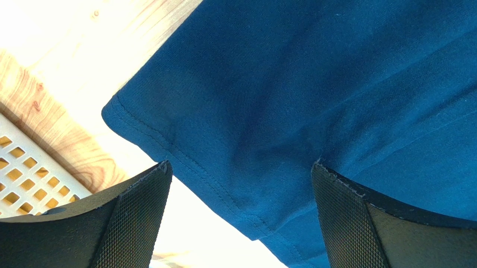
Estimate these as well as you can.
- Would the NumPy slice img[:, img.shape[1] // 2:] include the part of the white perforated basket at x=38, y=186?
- no
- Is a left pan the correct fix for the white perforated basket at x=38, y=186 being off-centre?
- yes
